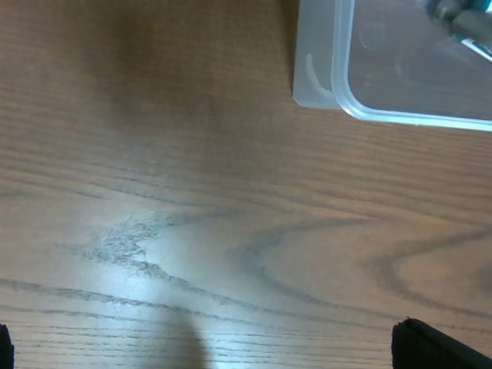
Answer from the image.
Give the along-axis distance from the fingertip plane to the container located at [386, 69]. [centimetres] 20.9 centimeters
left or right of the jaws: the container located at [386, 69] Right
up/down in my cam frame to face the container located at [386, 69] Up
